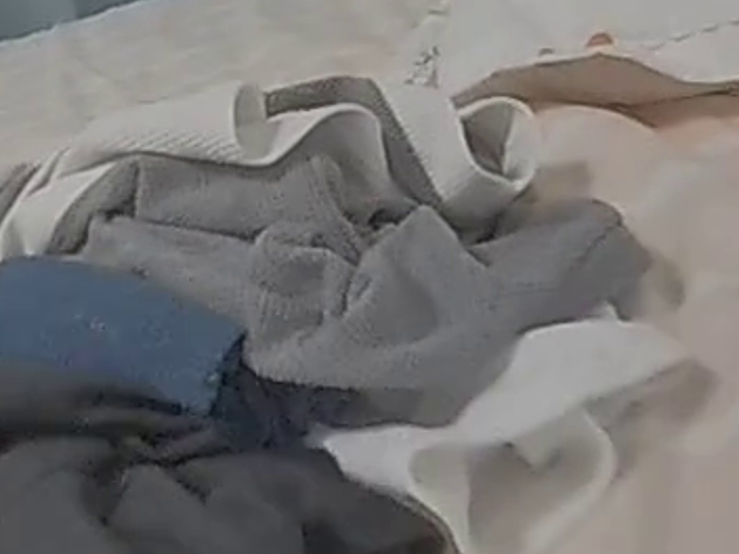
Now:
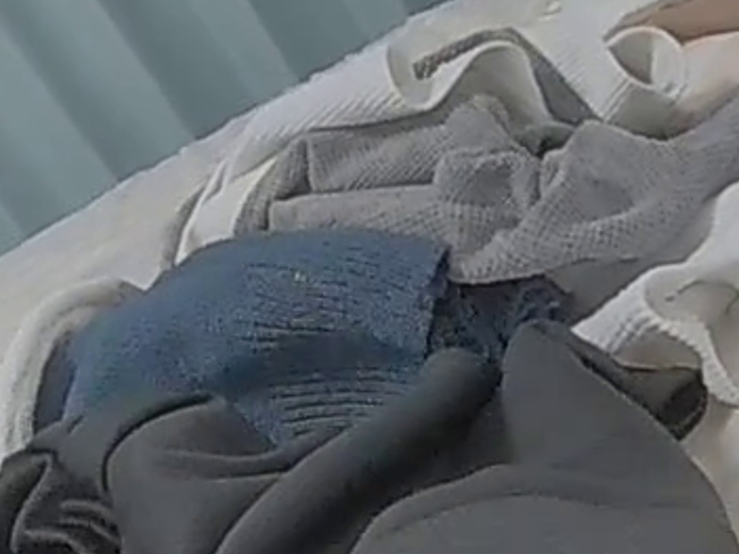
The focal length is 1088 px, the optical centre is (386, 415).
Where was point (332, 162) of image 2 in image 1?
[162, 189]
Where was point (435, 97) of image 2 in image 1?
[276, 152]
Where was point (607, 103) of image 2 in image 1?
[449, 184]
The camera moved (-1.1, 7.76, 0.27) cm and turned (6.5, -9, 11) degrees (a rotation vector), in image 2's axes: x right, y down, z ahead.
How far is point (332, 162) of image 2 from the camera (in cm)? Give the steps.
Match in image 1: (162, 189)
Lens distortion: small
Corrected for the turn = (162, 189) rotated by (-6.5, 9, -11) degrees = (311, 347)
Disparity in y = 347 − 162 = 185 px
Pixels from centre = 347 − 415 = -68 px
Depth = (focal length × move down − pixels from centre × move ahead) / disparity = (1088 × 7.76 − (-68) × 0.27) / 185 = (8442.88 − (-18.36)) / 185 = 8461.24 / 185 = 45.7 cm
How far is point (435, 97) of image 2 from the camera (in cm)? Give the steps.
Match in image 1: (276, 152)
Lens distortion: small
Corrected for the turn = (276, 152) rotated by (-6.5, 9, -11) degrees = (412, 289)
Disparity in y = 289 − 97 = 192 px
Pixels from centre = 289 − 415 = -126 px
Depth = (focal length × move down − pixels from centre × move ahead) / disparity = (1088 × 7.76 − (-126) × 0.27) / 192 = (8442.88 − (-34.02)) / 192 = 8476.9 / 192 = 44.2 cm
